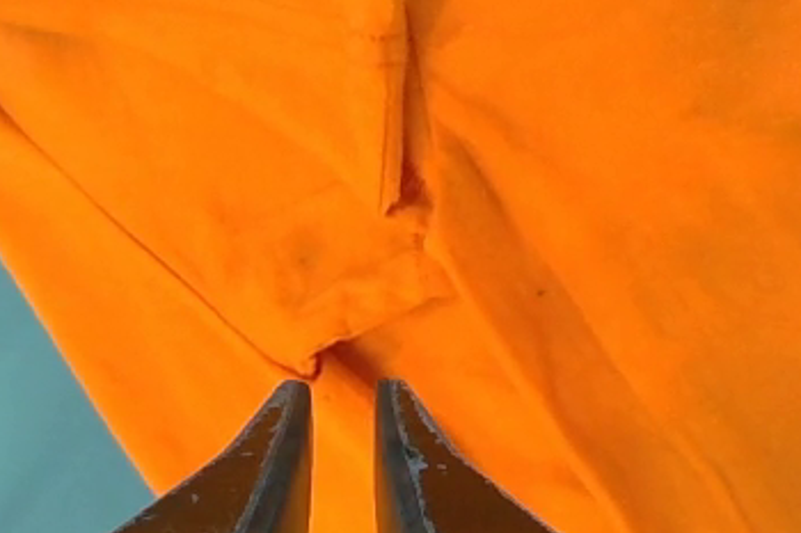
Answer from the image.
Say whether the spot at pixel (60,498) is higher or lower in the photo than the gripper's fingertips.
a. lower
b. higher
a
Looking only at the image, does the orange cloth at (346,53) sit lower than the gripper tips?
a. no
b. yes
a
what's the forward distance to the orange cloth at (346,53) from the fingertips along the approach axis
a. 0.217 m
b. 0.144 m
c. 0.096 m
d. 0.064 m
c
